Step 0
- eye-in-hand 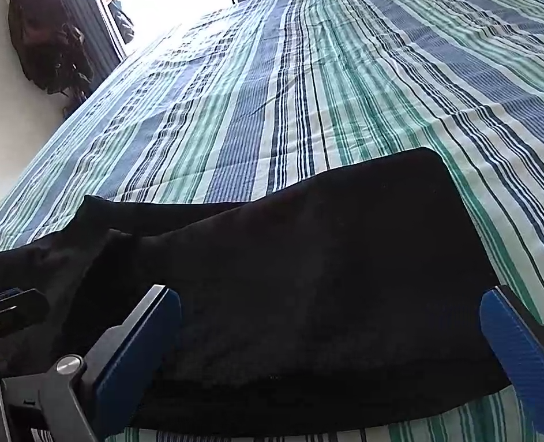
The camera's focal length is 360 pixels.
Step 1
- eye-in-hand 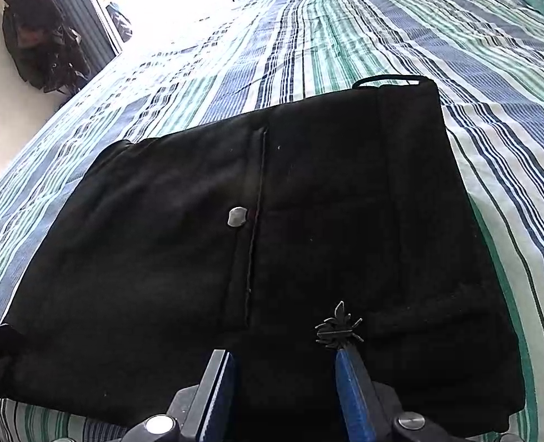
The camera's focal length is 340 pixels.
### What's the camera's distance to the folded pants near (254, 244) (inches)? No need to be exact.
Depth: 6 inches.

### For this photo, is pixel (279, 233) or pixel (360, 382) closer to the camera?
Pixel (360, 382), it seems.

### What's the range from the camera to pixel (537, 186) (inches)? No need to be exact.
I'd estimate 7 inches.

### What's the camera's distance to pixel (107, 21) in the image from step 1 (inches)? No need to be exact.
Pixel (107, 21) in the image from step 1 sits about 92 inches away.

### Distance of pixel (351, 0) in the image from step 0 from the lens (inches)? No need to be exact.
35 inches or so.

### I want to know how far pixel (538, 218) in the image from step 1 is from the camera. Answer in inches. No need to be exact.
Depth: 7 inches.

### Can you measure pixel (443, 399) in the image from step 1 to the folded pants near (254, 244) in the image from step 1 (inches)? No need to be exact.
4 inches or so.

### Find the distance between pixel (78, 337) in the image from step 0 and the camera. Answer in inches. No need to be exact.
Close to 10 inches.

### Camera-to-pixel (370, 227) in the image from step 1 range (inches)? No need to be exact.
Close to 6 inches.

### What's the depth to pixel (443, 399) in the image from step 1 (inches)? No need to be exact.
The camera is 4 inches from pixel (443, 399) in the image from step 1.

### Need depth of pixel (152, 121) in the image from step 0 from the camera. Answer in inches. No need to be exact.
Estimated at 25 inches.

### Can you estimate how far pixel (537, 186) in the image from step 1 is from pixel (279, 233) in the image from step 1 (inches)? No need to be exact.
Around 7 inches, point to point.

